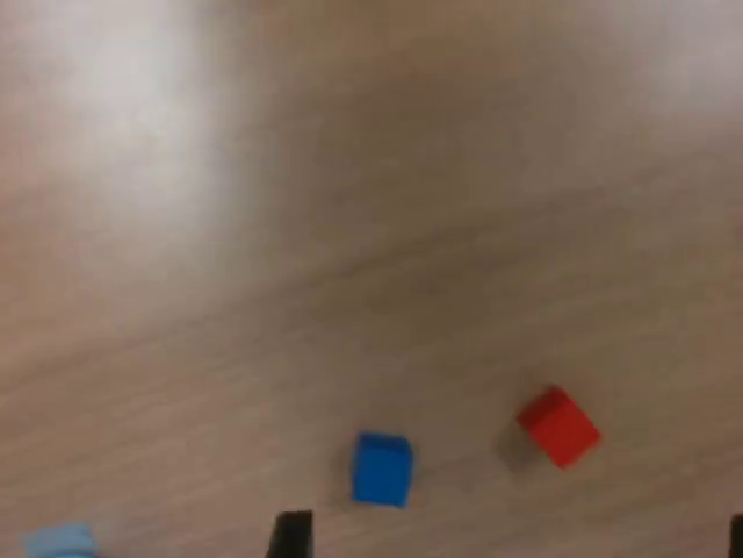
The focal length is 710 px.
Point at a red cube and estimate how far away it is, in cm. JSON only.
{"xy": [553, 419], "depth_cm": 33.4}
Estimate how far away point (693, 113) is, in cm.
34.7
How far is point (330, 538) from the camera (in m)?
0.36
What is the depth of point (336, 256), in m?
0.35
